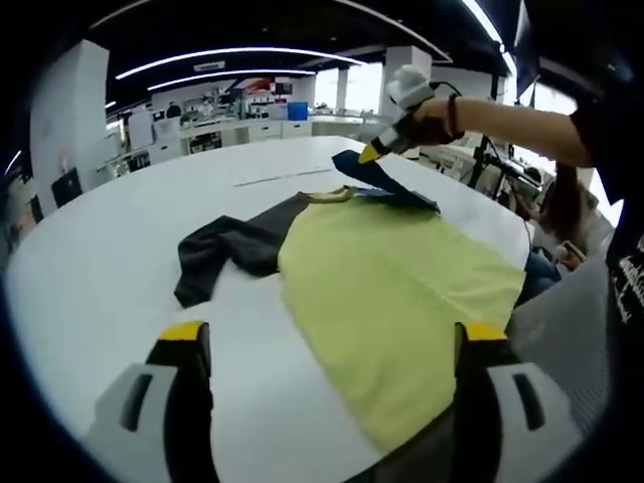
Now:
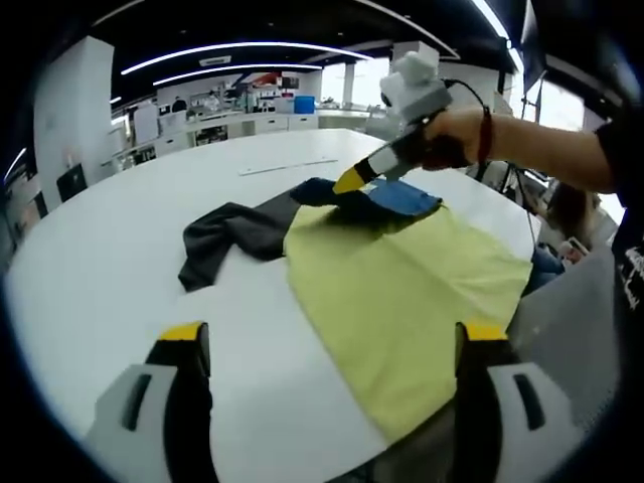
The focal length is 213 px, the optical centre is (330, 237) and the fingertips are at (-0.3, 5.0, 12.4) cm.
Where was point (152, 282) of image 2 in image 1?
[148, 297]
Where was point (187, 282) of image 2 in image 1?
[183, 298]
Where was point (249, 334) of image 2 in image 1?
[245, 350]
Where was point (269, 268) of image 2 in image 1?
[263, 284]
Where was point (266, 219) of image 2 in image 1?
[260, 233]
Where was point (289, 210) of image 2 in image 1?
[283, 222]
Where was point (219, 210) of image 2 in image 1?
[213, 224]
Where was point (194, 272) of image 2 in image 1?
[189, 288]
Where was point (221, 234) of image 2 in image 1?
[216, 249]
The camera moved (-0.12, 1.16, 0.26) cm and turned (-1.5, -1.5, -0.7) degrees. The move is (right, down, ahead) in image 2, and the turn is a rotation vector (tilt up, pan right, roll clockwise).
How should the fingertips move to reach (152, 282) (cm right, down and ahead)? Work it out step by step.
In image 1: (148, 297)
Lens distortion: too large to triangulate
Depth by eye: about 20.5 cm
Right of the camera: about -23.7 cm
Down from the camera: about 5.9 cm
Offset = (right, down, depth) - fingertips = (-23.7, 5.9, 20.5) - (-0.3, 5.0, 12.4) = (-23.4, 0.9, 8.1) cm
Would closing now pinch that exact spot? no
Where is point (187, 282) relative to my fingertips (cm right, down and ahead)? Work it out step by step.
In image 1: (183, 298)
Lens distortion: too large to triangulate
Depth by eye: about 20.7 cm
Right of the camera: about -16.9 cm
Down from the camera: about 5.3 cm
Offset = (right, down, depth) - fingertips = (-16.9, 5.3, 20.7) - (-0.3, 5.0, 12.4) = (-16.6, 0.3, 8.3) cm
Would closing now pinch that exact spot? no
